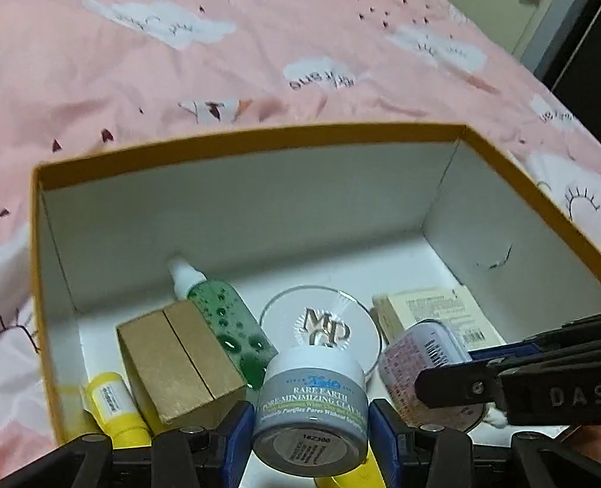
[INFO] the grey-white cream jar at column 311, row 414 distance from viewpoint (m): 0.120
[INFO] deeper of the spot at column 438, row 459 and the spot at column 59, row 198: spot at column 59, row 198
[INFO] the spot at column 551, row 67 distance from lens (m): 1.777
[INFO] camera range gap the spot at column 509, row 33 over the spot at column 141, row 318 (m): 1.662
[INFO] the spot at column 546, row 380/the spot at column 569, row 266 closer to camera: spot at column 546, row 380
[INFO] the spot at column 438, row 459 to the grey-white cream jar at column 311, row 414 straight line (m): 0.046
